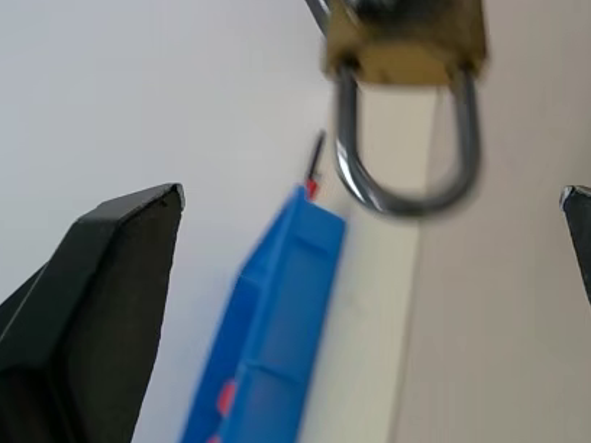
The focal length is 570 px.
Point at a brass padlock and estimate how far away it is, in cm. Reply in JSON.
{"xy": [429, 44], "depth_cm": 8.6}
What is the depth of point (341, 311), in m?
0.438
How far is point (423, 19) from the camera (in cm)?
8.7
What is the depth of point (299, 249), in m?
0.499
